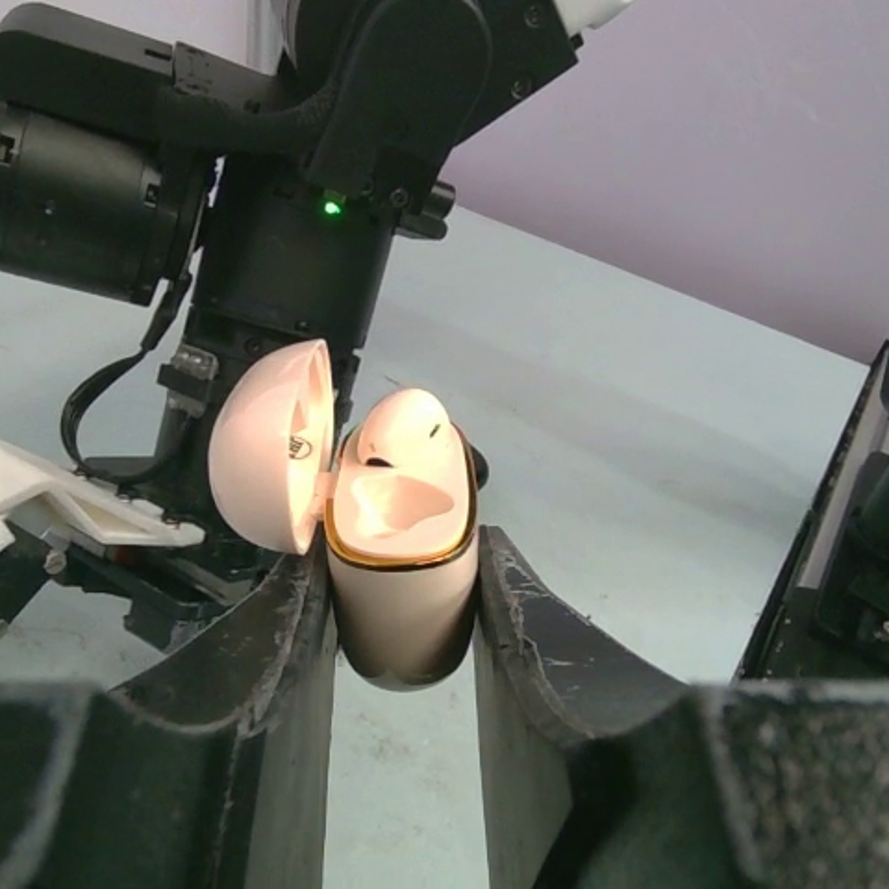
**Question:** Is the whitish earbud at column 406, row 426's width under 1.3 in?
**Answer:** yes

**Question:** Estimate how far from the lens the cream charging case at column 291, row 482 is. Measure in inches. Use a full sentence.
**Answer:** In this image, the depth of the cream charging case at column 291, row 482 is roughly 4.3 in.

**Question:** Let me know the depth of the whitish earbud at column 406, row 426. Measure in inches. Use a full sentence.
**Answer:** From the viewpoint of this photo, the whitish earbud at column 406, row 426 is 4.8 in away.

